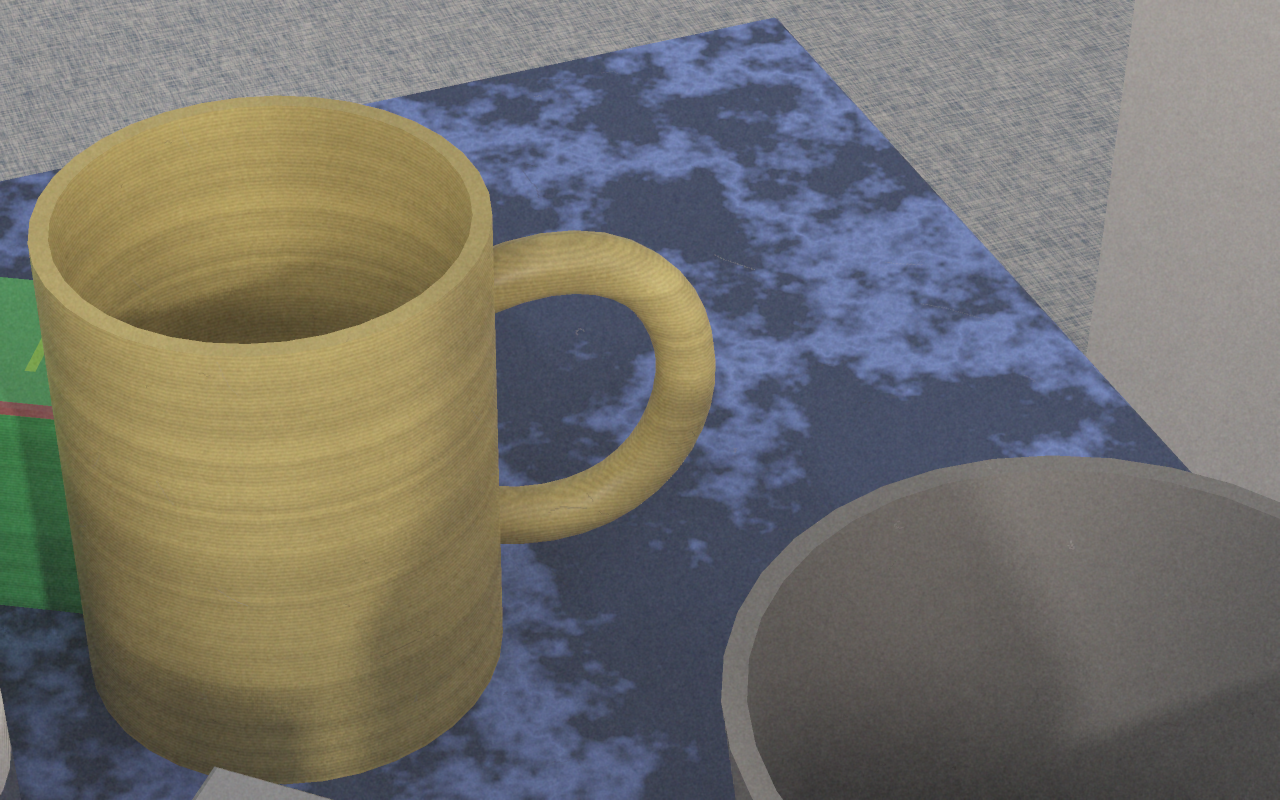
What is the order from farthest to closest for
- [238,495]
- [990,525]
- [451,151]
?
[451,151]
[238,495]
[990,525]

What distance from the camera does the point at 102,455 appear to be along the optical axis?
41.7cm

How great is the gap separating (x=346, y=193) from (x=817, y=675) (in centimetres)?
14.2

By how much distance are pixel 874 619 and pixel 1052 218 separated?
1481 millimetres

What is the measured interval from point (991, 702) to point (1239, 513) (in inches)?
1.75

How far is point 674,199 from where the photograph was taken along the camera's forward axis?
0.581 metres

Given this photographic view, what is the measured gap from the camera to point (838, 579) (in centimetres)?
35.1

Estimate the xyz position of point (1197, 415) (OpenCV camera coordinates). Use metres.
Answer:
(0.297, 0.008, 1.489)

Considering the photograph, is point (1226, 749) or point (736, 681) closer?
point (736, 681)

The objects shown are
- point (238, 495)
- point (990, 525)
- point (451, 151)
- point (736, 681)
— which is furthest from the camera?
point (451, 151)

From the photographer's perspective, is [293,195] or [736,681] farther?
[293,195]

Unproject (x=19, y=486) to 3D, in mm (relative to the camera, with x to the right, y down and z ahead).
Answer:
(-102, 14, 462)

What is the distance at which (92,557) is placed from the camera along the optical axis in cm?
43.6

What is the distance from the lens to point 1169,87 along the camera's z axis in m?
1.395

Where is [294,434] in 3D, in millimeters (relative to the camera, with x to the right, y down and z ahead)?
(-50, 5, 404)

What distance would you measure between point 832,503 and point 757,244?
82mm

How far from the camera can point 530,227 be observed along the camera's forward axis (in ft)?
1.877

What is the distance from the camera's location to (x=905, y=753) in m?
0.374

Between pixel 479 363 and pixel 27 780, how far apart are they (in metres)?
0.102

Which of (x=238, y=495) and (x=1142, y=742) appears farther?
(x=238, y=495)

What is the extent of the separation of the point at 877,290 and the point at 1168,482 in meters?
0.204

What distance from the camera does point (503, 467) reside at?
51.1 centimetres

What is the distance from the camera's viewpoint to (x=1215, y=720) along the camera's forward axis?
1.207 feet
